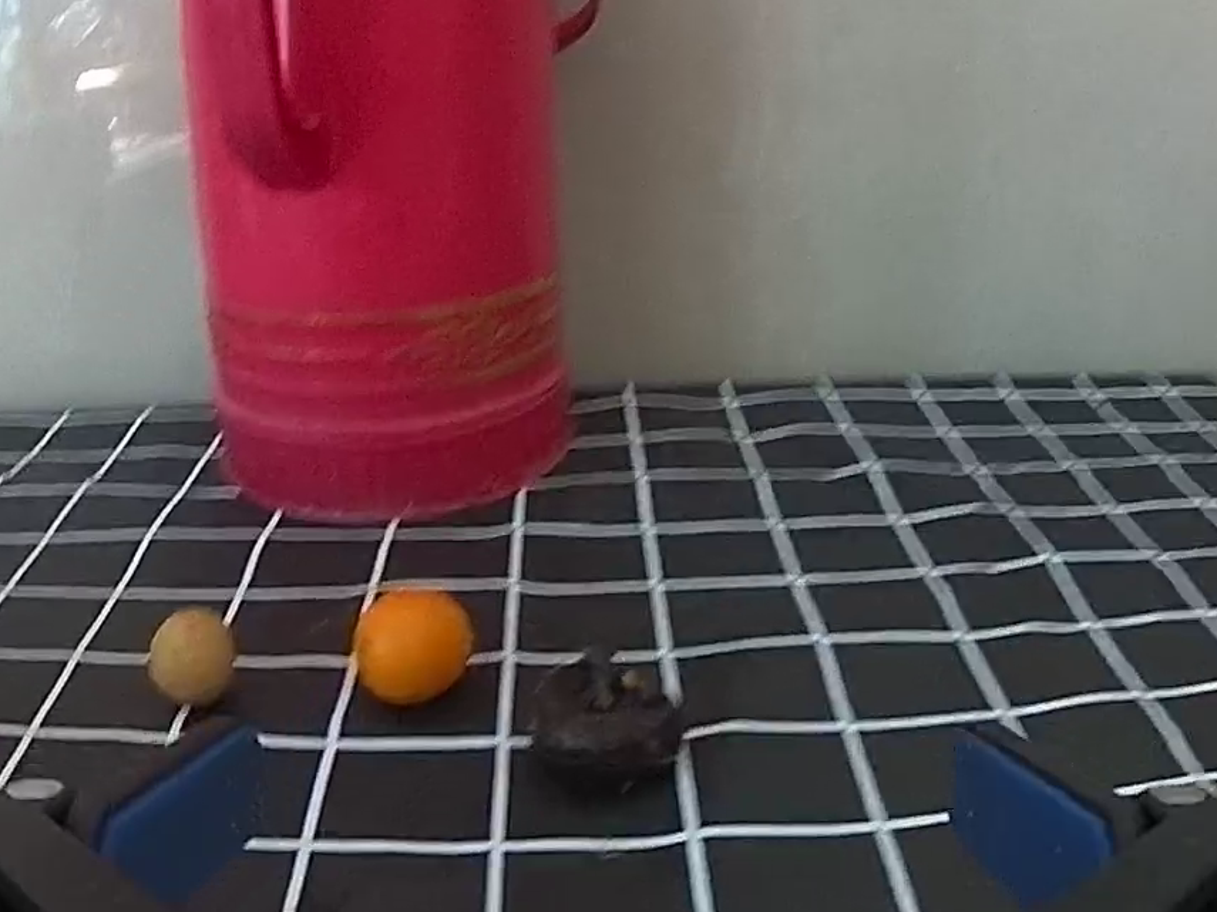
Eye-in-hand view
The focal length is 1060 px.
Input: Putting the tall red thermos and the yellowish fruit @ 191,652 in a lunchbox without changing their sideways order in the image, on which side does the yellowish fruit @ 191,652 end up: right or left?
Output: left
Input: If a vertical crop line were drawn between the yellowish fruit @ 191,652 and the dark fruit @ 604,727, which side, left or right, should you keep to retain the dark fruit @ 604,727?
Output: right
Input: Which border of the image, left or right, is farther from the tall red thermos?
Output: right
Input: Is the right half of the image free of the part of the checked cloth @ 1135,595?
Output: no
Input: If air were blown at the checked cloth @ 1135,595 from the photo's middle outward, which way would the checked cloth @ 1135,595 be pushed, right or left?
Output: right
